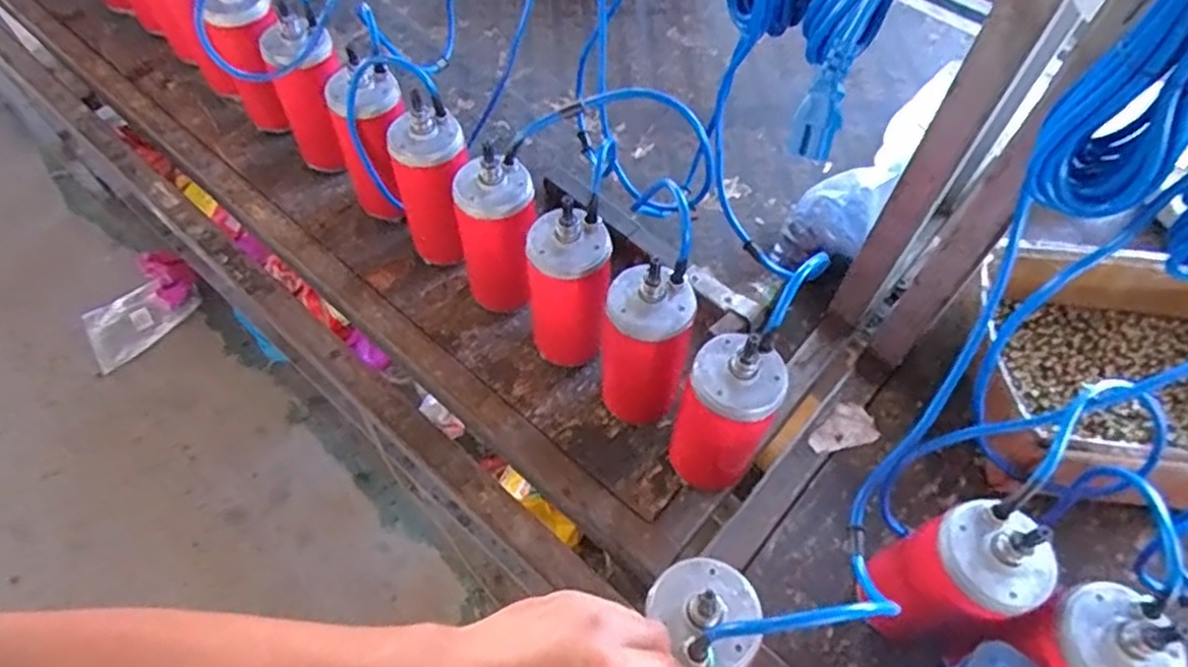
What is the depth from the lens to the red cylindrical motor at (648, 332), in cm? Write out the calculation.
Opposite edges: (656, 259), (630, 423)
True size across the line of sight: about 15.3 cm
Size in the image = sqrt((656 - 630)^2 + (423 - 259)^2) = 166 px
Focal length: about 680 px
Depth = focal length * true size / size in the image = 680 * 15.3 / 166 = 62.7 cm
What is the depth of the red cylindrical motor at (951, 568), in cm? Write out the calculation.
Opposite edges: (869, 621), (1059, 567)
True size across the line of sight: about 15.1 cm
Size in the image = sqrt((1059 - 869)^2 + (621 - 567)^2) = 198 px
Depth = focal length * true size / size in the image = 680 * 15.1 / 198 = 51.9 cm
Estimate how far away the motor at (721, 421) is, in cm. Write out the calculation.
Opposite edges: (752, 333), (705, 490)
True size across the line of sight: about 14.3 cm
Size in the image = sqrt((752 - 705)^2 + (490 - 333)^2) = 164 px
Depth = focal length * true size / size in the image = 680 * 14.3 / 164 = 59.3 cm
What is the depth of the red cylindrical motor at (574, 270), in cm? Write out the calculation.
Opposite edges: (570, 196), (558, 366)
True size across the line of sight: about 16.5 cm
Size in the image = sqrt((570 - 558)^2 + (366 - 196)^2) = 170 px
Depth = focal length * true size / size in the image = 680 * 16.5 / 170 = 66.0 cm
